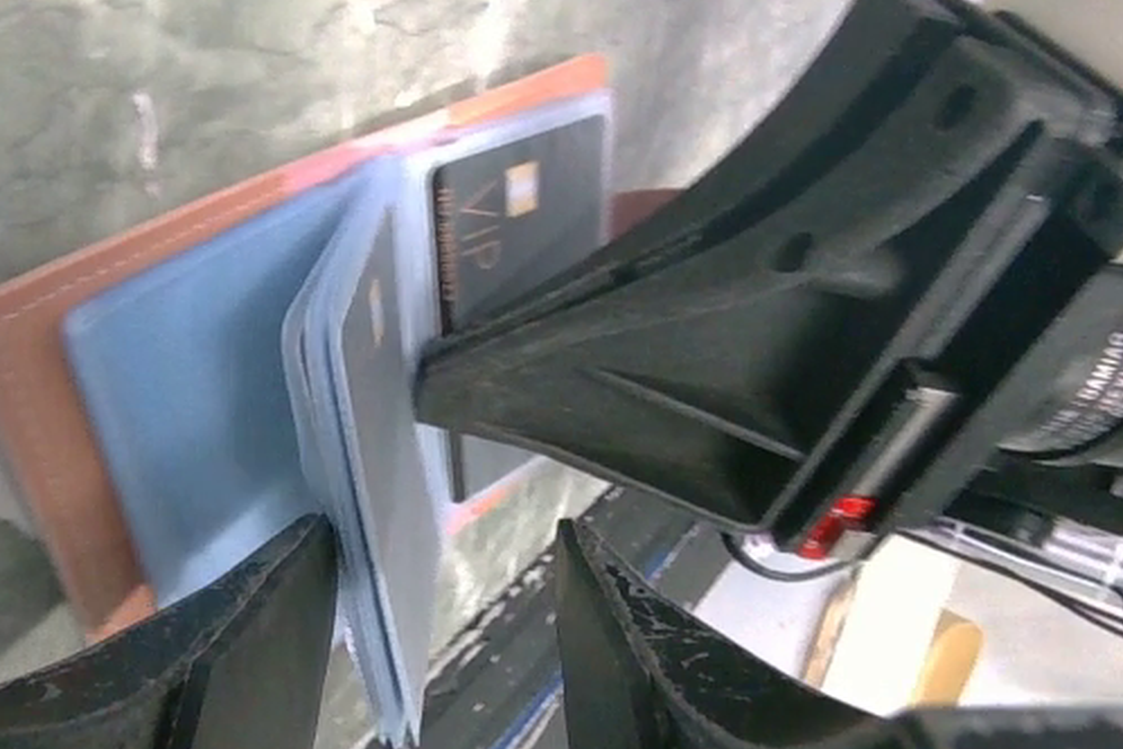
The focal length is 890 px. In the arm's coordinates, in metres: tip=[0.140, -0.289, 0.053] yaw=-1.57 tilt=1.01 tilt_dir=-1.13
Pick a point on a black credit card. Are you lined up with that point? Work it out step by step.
Black credit card: pixel (519, 206)
Spot straight below the gripper: (390, 503)
Gap right in the image ≈ 0.062 m
Gap up in the image ≈ 0.039 m
Image right, in the arm's axes = (cos(yaw), sin(yaw)) = (cos(-1.57), sin(-1.57)) = (0.001, -1.000)
Image up, in the arm's axes = (-sin(yaw), cos(yaw)) = (1.000, 0.001)
Move = gap right × image right + gap up × image up = 0.062 × (0.001, -1.000) + 0.039 × (1.000, 0.001) = (0.039, -0.062) m
Goal = tip + move = (0.140, -0.289) + (0.039, -0.062) = (0.179, -0.351) m
Distance to move = √(0.039² + (-0.062)²) = 0.073 m
Lined up (within 0.02 m)? 0.073 ≥ 0.02, so no
